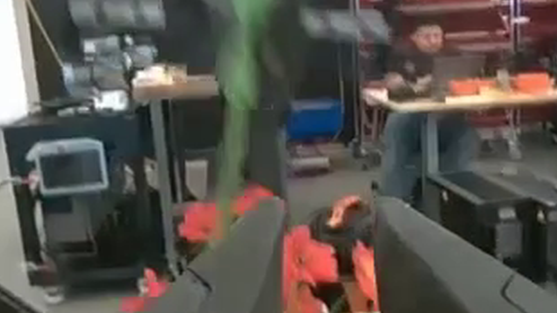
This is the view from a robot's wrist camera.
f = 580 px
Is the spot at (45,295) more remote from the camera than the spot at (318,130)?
no
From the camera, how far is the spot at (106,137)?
~2.6 m
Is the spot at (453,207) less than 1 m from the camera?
no
